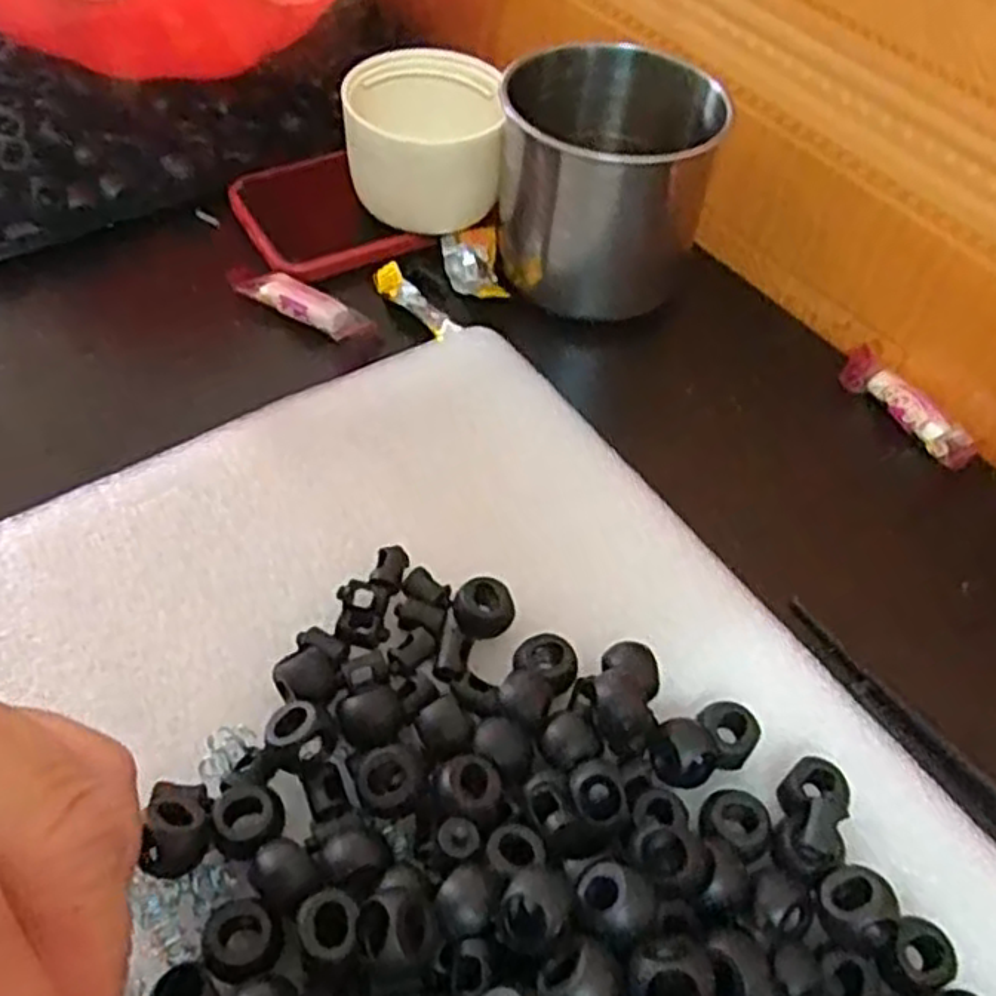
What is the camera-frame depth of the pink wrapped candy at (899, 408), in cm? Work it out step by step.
Edge pixels: (845, 359), (969, 463)
Real span across the view ≈ 6.1 cm
Span in pixels = √((969 - 845)² + (463 - 359)²) = 162 px
Focal length ≈ 910 px
Depth = focal length × real span / span in pixels = 910 × 6.1 / 162 = 34.3 cm
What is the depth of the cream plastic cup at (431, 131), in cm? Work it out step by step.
Edge pixels: (422, 48), (422, 235)
Real span across the view ≈ 7.9 cm
Span in pixels = 235 - 48 = 187 px
Depth = focal length × real span / span in pixels = 910 × 7.9 / 187 = 38.4 cm
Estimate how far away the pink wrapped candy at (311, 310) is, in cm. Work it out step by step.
Edge pixels: (234, 270), (366, 334)
Real span across the view ≈ 5.7 cm
Span in pixels = √((366 - 234)² + (334 - 270)²) = 147 px
Depth = focal length × real span / span in pixels = 910 × 5.7 / 147 = 35.3 cm
